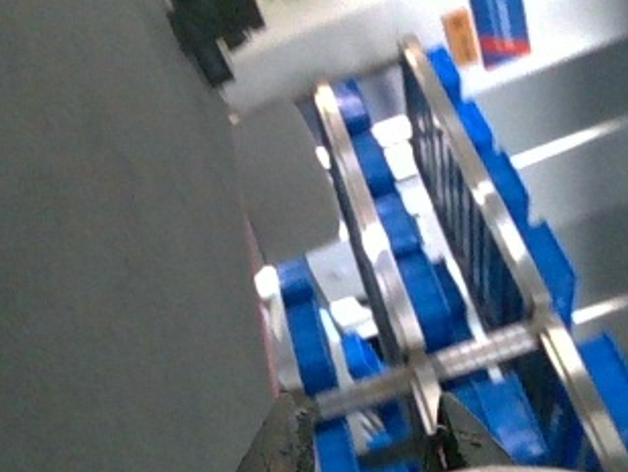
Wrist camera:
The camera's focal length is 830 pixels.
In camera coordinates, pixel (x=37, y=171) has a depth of 554 mm.
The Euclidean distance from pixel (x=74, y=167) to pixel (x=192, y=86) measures 585 mm.
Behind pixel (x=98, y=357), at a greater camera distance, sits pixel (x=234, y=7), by 642 mm.
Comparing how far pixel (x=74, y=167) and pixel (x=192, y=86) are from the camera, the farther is pixel (x=192, y=86).
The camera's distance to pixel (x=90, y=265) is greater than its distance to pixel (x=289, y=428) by 504 mm.
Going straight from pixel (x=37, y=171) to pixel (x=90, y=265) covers 80 mm.
